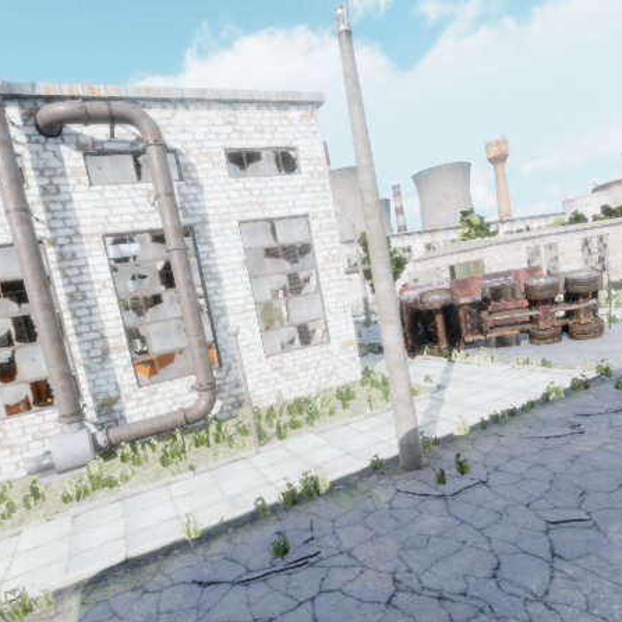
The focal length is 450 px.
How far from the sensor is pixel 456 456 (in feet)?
27.6

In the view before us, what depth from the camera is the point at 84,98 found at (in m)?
14.7

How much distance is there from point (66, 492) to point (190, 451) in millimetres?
3224

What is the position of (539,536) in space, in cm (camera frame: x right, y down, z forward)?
(329, 325, 605)

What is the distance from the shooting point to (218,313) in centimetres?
1621

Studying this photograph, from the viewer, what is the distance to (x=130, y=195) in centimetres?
1521

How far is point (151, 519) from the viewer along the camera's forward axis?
354 inches

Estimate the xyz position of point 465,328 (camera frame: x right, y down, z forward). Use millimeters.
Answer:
(7014, 838, 19935)

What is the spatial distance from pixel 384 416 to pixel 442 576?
24.0ft

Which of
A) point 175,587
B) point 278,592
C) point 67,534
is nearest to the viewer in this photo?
point 278,592

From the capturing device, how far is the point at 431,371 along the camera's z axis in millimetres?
17316

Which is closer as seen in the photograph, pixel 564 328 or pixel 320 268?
pixel 320 268

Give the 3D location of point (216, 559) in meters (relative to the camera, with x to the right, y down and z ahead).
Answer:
(-1.53, 4.08, 7.06)

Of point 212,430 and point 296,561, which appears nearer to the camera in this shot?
point 296,561

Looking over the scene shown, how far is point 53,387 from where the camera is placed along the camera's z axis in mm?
13053

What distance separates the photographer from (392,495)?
317 inches

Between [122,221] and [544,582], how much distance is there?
14769 millimetres

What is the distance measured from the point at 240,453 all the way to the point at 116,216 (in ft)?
28.8

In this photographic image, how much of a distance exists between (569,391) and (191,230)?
13088mm

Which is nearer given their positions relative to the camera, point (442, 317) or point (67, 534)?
point (67, 534)

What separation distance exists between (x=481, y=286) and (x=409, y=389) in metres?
11.9

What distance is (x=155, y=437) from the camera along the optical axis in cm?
1518

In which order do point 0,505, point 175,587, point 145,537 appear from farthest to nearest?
point 0,505
point 145,537
point 175,587
